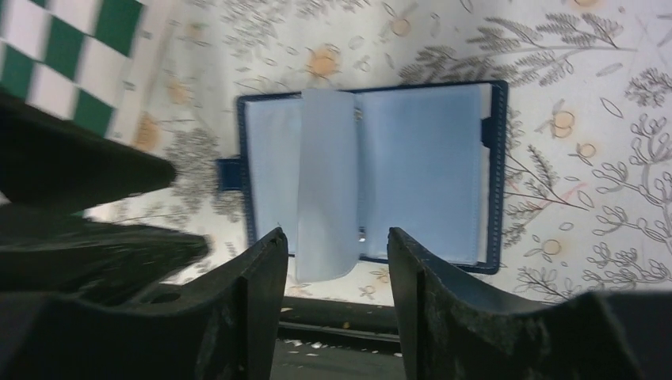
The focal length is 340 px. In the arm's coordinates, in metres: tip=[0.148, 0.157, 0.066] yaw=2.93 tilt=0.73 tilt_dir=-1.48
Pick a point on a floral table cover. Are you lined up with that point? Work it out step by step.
Floral table cover: pixel (579, 51)
Where the gripper would land, going straight down: (365, 205)
Error right in the picture ≈ 0.108 m
Error up in the picture ≈ 0.084 m
Picture right, in the arm's axes = (cos(yaw), sin(yaw)) = (cos(2.93), sin(2.93)) = (-0.978, 0.210)
Picture up, in the arm's axes = (-sin(yaw), cos(yaw)) = (-0.210, -0.978)
Move = error right × picture right + error up × picture up = 0.108 × (-0.978, 0.210) + 0.084 × (-0.210, -0.978) = (-0.123, -0.059) m
New position = tip + move = (0.148, 0.157) + (-0.123, -0.059) = (0.025, 0.098) m
Distance to move = √((-0.123)² + (-0.059)²) = 0.136 m
Lined up (within 0.02 m)? 0.136 ≥ 0.02, so no
